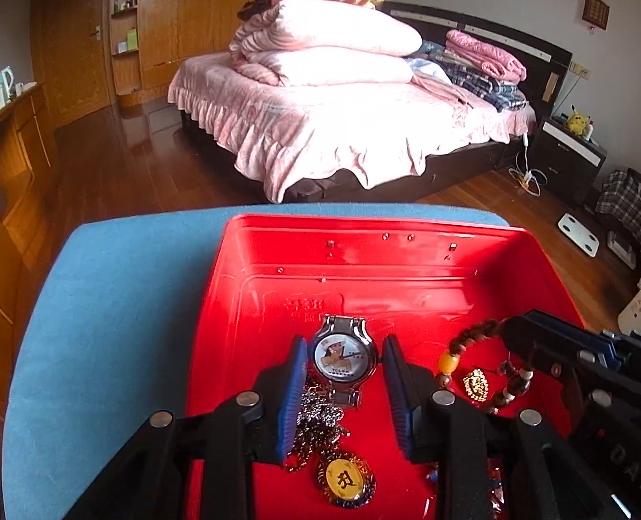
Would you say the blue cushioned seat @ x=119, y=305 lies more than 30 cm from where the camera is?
No
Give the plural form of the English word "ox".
The plural of "ox" is "oxen".
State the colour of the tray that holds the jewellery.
The tray is red.
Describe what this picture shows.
A gripper reaches over a red tray holding a watch and some jewellery on a blue surface, with a bed topped with folded bedding in the room behind.
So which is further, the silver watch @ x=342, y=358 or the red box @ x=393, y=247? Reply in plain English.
When the silver watch @ x=342, y=358 and the red box @ x=393, y=247 are compared by camera distance, the farther is the red box.
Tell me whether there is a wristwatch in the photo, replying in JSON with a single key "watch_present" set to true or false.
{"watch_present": true}
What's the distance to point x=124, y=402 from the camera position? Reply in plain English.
Point x=124, y=402 sits 16.1 cm from the camera.
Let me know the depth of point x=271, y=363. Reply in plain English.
The distance from the camera to point x=271, y=363 is 19.6 cm.
